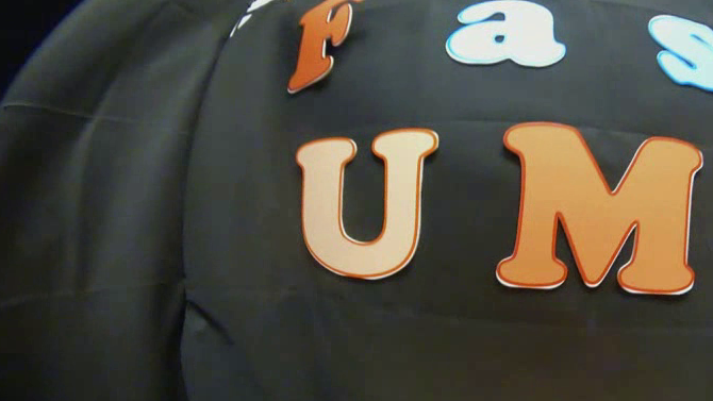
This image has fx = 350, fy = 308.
**what is distance between point (388,167) and point (212,118)
Measure in metres. No need to be exact.**
0.50 meters.

**In terms of depth, which comes first from the camera: point (343,55) or point (382,180)?**
Point (382,180).

**Tell me the distance from the viewpoint to point (388,167). Measure in metres. No need to be exact.**
0.65 meters.

**Determine the additional camera distance of point (212,118) over point (476,224). Measure in metres. No need to be exact.**
0.24 meters.

